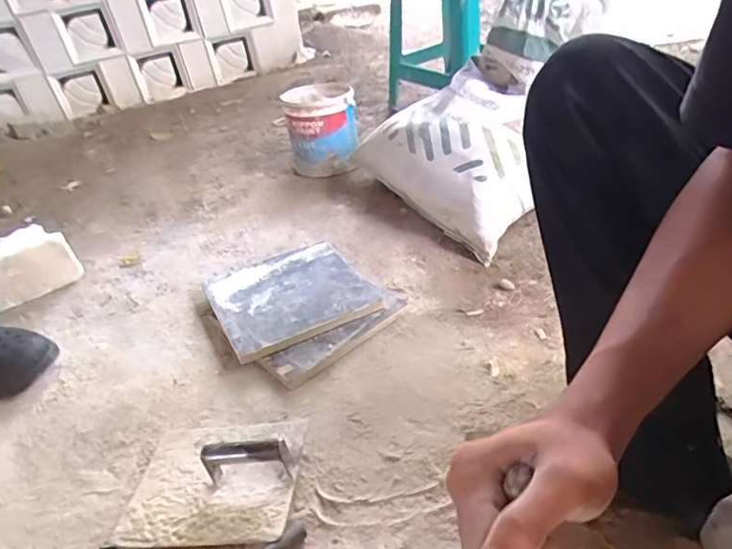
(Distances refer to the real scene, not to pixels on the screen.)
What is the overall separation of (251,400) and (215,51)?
70.75 inches

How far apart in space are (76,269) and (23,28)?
1002mm

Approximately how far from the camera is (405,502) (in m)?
0.64

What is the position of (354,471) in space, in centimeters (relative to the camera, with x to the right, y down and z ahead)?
(-1.4, 24.6, 67.9)

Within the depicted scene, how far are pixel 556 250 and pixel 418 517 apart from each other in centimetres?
34.2

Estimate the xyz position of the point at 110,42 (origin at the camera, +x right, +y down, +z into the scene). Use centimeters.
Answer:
(-83.2, -75.8, 181.1)

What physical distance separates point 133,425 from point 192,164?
36.39 inches

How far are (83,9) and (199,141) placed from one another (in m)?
0.57

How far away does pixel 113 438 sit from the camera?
74.9 centimetres

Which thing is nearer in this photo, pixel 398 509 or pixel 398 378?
pixel 398 509

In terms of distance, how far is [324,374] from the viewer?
2.655 ft

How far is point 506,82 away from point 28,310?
1.01 m

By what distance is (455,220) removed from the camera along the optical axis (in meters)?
1.02

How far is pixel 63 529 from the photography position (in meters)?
0.65

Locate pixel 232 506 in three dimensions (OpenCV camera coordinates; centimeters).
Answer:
(-15.3, 26.7, 63.2)

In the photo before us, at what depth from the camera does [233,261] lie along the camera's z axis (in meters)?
1.08

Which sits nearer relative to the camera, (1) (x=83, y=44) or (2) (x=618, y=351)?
(2) (x=618, y=351)

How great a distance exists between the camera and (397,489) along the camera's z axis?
0.65m

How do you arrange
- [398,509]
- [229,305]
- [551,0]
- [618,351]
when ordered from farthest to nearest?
[551,0] → [229,305] → [398,509] → [618,351]

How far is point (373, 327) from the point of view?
2.878 ft

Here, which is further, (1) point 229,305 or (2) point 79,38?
(2) point 79,38

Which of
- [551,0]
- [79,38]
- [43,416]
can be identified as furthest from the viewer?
[79,38]

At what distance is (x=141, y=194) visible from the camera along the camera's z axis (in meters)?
1.35
